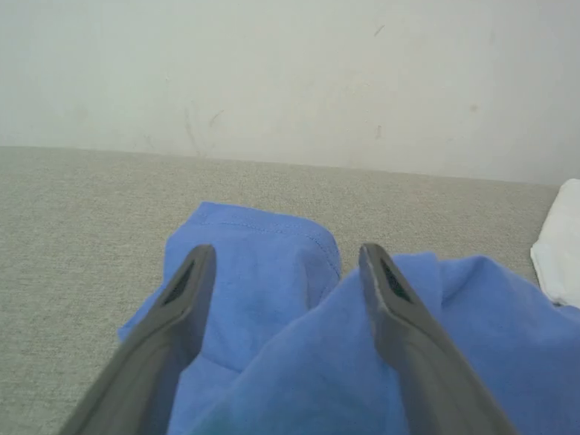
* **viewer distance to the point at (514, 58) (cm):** 45.3
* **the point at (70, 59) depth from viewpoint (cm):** 45.0
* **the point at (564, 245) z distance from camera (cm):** 24.6
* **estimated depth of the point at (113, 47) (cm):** 44.4
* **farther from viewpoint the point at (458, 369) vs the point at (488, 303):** point at (488, 303)
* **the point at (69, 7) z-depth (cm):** 41.5
